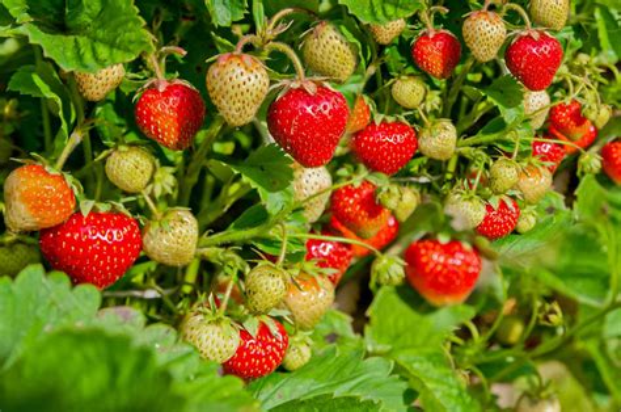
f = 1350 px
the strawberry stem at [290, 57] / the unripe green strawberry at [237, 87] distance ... 1.0 inches
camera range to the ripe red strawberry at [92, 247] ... 19.2 inches
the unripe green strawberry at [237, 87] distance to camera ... 18.4 inches
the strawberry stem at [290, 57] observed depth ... 19.0 inches
